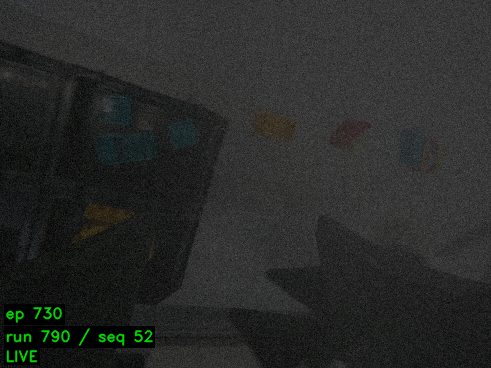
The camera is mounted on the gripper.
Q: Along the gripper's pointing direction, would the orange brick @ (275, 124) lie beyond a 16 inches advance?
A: No.
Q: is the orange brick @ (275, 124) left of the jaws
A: No.
